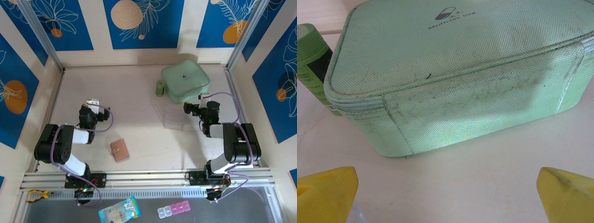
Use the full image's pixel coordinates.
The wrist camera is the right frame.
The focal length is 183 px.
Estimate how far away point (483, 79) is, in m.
0.141
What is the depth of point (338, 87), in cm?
14.3
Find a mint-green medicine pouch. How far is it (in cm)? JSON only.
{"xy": [459, 69], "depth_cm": 13.9}
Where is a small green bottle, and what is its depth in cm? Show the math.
Position in the image: (311, 60)
Endpoints: (314, 26), (315, 96)
Apparent size = sqrt((315 - 314)**2 + (96 - 26)**2) = 70 px
Actual size ~ 8.0 cm
Distance from the camera = focal length * actual size / apparent size = 183 * 8.0 / 70 = 20.9 cm
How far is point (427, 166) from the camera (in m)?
0.184
